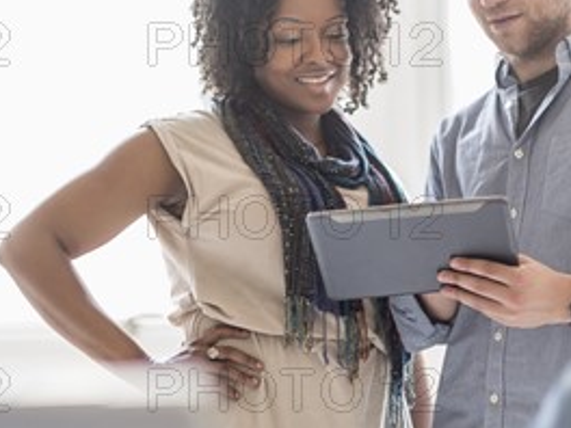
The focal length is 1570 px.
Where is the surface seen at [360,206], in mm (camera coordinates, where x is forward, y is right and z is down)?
(2259, 107, -11)

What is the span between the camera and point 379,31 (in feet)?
7.86

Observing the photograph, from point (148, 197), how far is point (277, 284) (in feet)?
0.73

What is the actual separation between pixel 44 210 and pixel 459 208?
64cm

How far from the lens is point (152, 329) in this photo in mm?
3361

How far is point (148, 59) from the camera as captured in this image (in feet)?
11.5

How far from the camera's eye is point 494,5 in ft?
7.45

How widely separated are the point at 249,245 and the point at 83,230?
9.9 inches

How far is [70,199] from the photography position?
2.26 meters

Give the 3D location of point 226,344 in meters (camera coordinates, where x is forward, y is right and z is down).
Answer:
(2.17, -0.08, 0.18)

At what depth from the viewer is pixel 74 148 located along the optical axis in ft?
11.6

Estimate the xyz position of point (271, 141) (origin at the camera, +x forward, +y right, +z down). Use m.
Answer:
(2.23, -0.02, -0.10)

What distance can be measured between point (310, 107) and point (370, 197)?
0.16m

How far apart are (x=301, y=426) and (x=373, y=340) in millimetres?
176

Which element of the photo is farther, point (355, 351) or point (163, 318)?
point (163, 318)

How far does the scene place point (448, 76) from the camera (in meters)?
3.33

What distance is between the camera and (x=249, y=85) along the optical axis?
2.30 meters

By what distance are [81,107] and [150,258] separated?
371 mm

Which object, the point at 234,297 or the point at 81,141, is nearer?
the point at 234,297

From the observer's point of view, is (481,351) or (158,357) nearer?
(481,351)

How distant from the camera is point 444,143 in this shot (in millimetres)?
2423
